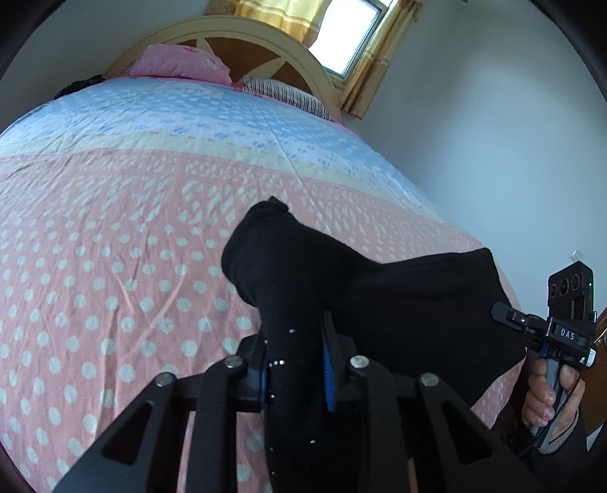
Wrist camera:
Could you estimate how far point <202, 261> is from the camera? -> 16.7 cm
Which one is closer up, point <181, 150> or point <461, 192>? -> point <181, 150>
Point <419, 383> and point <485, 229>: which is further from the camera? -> point <485, 229>
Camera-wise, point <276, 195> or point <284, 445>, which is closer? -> point <284, 445>
